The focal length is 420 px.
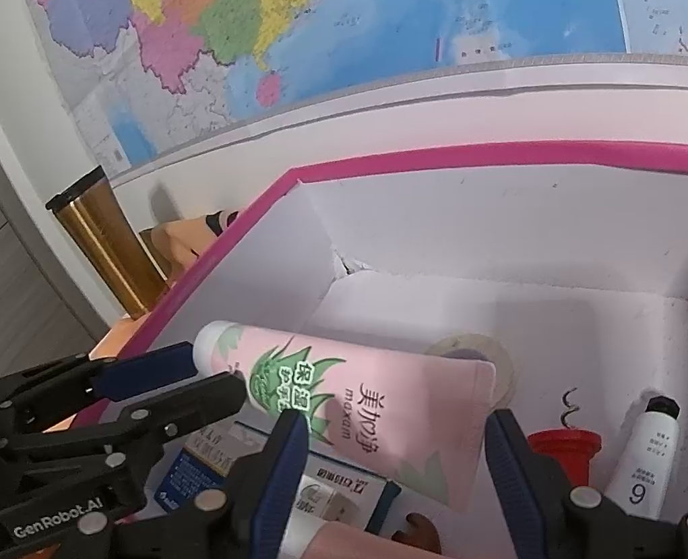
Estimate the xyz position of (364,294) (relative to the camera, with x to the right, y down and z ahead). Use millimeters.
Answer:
(16, 11, 322)

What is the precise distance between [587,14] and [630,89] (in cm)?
4.9

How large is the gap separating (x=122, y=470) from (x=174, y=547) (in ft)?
0.18

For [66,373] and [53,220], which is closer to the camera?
[66,373]

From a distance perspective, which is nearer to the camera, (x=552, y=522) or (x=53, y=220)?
(x=552, y=522)

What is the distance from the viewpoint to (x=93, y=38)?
409 mm

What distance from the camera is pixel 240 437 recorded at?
0.675ft

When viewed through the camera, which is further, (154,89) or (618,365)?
(154,89)

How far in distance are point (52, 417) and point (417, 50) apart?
0.29 metres

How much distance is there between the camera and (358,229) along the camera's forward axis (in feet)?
1.02

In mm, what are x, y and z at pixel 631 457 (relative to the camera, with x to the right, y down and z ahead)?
(118, 73, 130)

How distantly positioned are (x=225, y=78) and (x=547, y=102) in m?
0.28

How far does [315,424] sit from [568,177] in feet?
0.57

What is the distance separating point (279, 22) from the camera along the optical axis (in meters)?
0.28

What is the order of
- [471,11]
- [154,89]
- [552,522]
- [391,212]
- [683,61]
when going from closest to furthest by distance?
[552,522] < [683,61] < [471,11] < [391,212] < [154,89]

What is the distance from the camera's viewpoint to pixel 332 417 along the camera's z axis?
0.457ft

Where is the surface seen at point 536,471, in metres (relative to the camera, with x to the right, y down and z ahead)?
(0.042, 0.042, 0.077)

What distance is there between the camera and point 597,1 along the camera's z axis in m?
0.15

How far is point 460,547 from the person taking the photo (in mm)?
154

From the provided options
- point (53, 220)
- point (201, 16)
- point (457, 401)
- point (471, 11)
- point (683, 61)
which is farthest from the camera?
point (53, 220)

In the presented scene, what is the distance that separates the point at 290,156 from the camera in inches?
14.53

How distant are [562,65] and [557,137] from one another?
48 mm

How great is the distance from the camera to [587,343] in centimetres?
20.5
